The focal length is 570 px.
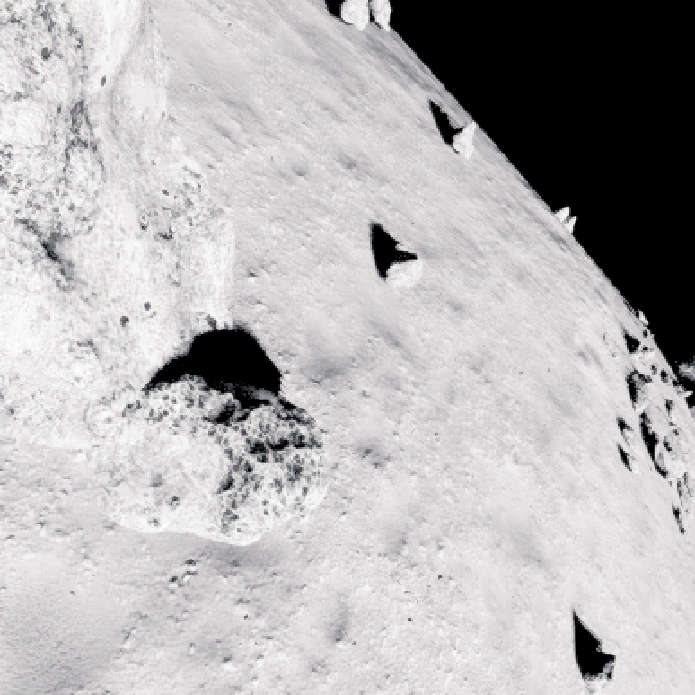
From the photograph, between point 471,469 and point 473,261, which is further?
point 473,261

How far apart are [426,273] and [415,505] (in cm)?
437

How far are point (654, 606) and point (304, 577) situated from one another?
10.1 meters

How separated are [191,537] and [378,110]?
9513 millimetres

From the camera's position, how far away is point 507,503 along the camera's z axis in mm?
9123

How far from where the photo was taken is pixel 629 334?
2080 centimetres

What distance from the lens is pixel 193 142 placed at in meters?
6.98

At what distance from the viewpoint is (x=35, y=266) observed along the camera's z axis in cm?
359

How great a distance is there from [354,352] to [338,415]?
1094mm

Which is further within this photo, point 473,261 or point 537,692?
point 473,261

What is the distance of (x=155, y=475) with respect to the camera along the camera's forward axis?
4.50 m

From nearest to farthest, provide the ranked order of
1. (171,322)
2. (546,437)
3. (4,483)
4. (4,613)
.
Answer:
(4,613), (4,483), (171,322), (546,437)

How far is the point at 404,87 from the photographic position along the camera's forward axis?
45.0 ft

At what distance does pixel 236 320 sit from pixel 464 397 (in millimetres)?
4575

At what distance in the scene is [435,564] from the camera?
7.15 metres

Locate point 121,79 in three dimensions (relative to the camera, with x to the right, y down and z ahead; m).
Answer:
(-1.80, -2.12, 4.43)

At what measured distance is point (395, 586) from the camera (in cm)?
645

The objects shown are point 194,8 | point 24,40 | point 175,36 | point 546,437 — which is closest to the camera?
point 24,40

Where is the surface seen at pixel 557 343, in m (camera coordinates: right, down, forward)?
(4.88, -0.07, 13.99)

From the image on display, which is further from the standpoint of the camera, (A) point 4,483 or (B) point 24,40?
(A) point 4,483

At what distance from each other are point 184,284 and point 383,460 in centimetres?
336

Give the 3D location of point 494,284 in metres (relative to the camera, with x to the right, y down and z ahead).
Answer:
(3.03, -1.31, 12.36)

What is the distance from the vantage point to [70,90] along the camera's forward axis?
3.62 m
